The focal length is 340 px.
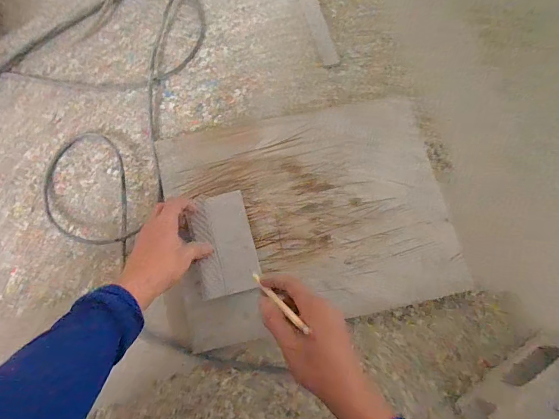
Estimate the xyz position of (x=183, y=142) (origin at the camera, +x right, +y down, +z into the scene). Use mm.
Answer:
(-156, -110, 547)

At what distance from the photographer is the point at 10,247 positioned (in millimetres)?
527

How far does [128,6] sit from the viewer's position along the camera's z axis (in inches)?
24.32

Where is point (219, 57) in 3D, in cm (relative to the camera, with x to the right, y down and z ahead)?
(-10.9, -27.4, 60.7)

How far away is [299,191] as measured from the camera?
1.769 feet

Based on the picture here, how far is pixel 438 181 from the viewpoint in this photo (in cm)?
55.6

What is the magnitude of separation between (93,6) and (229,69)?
292 millimetres

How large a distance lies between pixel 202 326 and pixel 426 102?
1.713 feet

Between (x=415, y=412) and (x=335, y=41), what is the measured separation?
2.007 ft

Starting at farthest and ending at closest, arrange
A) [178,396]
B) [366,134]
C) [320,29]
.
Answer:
[320,29] → [366,134] → [178,396]

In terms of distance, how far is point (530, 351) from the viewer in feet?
1.60

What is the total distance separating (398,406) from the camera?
49.7 centimetres

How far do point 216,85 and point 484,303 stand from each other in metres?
0.56

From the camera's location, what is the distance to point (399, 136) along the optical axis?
56.4 cm

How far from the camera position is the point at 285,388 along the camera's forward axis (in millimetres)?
494

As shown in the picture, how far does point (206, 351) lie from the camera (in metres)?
0.50

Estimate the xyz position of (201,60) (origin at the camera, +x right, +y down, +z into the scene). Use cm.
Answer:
(-14.0, -26.9, 60.5)

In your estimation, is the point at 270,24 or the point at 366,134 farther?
the point at 270,24

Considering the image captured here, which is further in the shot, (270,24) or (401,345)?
(270,24)

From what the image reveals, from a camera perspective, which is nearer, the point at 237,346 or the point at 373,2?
the point at 237,346

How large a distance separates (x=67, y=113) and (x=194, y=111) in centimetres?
22.1

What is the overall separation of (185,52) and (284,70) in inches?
7.23

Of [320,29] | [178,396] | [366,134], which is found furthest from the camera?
[320,29]
